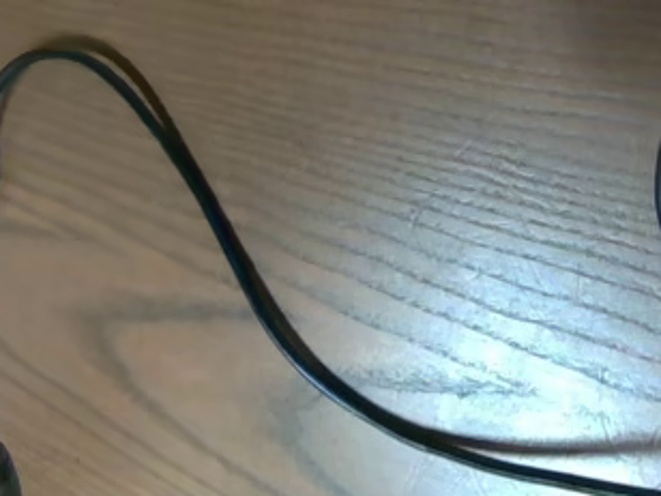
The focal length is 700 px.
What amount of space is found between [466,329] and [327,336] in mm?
50

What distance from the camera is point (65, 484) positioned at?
0.33 metres

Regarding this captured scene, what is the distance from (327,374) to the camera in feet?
0.78

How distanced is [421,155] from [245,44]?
6.9 cm

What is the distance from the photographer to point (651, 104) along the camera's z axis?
6.65 inches

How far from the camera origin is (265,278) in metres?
0.24

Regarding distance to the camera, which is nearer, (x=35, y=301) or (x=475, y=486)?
(x=475, y=486)

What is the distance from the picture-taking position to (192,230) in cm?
25.4

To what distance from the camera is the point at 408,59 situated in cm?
19.8

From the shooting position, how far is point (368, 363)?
22.8 centimetres

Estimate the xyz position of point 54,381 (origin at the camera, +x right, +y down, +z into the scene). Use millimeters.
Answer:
(-124, 60, 315)

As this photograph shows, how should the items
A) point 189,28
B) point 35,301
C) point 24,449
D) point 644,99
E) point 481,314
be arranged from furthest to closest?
1. point 24,449
2. point 35,301
3. point 189,28
4. point 481,314
5. point 644,99

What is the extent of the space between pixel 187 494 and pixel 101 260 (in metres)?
0.10

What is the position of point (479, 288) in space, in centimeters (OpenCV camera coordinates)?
(4.4, 1.2, 20.3)

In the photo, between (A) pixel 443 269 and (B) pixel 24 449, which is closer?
(A) pixel 443 269

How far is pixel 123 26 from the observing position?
248 mm

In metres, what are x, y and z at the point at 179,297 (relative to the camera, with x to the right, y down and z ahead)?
(-0.057, 0.019, 0.264)

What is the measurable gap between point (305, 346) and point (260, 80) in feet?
0.29

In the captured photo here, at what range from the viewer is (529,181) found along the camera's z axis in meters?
0.19

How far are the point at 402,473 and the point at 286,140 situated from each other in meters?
0.12

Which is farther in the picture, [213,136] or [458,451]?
[213,136]

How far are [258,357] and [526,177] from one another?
0.12 m

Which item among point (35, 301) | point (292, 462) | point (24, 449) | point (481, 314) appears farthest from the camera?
point (24, 449)
